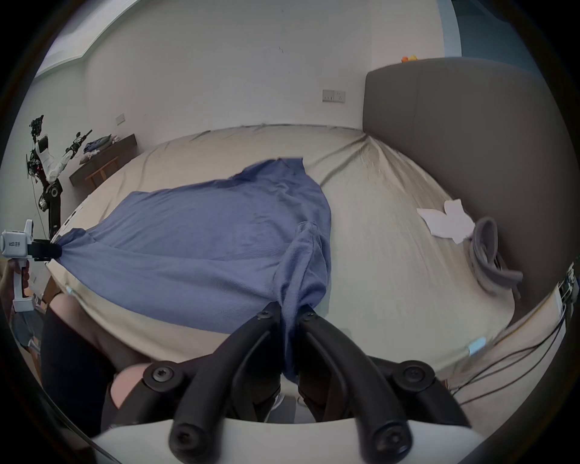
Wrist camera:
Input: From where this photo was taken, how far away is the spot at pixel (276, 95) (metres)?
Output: 1.044 metres
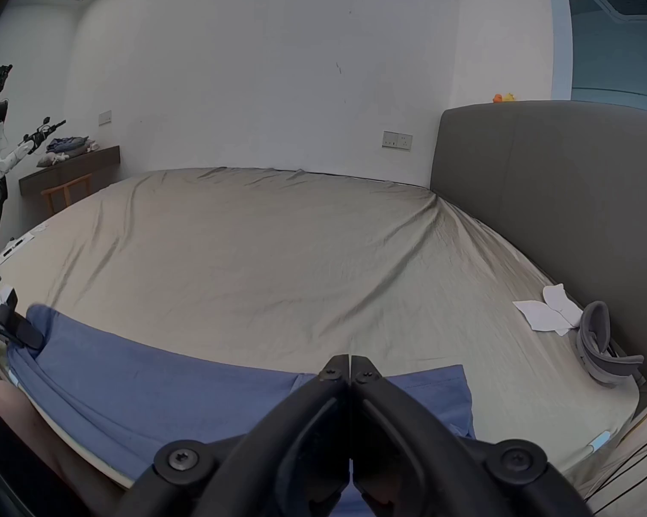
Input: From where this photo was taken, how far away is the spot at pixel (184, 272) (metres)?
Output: 0.430 metres
